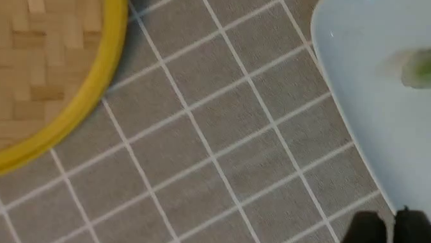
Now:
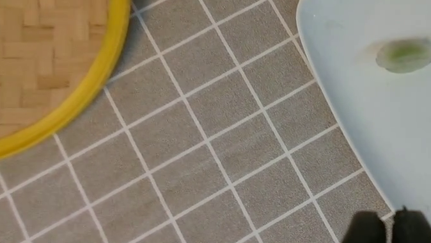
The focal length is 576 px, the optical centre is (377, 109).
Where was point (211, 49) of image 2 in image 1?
[218, 56]
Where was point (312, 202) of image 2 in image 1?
[325, 224]
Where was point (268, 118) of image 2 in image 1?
[279, 133]
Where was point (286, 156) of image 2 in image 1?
[298, 175]
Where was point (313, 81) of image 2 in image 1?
[328, 94]
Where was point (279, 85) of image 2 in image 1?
[291, 98]
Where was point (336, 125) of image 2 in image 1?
[352, 142]
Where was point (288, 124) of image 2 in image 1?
[300, 141]
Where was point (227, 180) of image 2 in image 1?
[235, 200]
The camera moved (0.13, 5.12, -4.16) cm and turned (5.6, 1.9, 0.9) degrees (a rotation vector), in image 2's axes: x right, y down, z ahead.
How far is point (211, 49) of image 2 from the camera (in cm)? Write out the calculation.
Match in image 1: (218, 56)
Lens distortion: small
Corrected for the turn = (218, 56) rotated by (-5.6, -1.9, -0.9) degrees = (198, 115)
Parallax in y = 115 - 49 = 66 px
Pixels from centre = 115 - 109 = 6 px
Depth = (focal length * move down - pixels from centre * move ahead) / parallax = (576 * 5.12 - 6 * (-4.16)) / 66 = (2949.12 - (-24.96)) / 66 = 2974.08 / 66 = 45.1 cm
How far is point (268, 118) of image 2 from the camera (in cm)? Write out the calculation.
Match in image 1: (279, 133)
Lens distortion: small
Corrected for the turn = (279, 133) rotated by (-5.6, -1.9, -0.9) degrees = (259, 192)
Parallax in y = 192 - 118 = 74 px
Pixels from centre = 192 - 109 = 83 px
Depth = (focal length * move down - pixels from centre * move ahead) / parallax = (576 * 5.12 - 83 * (-4.16)) / 74 = (2949.12 - (-345.28)) / 74 = 3294.4 / 74 = 44.5 cm
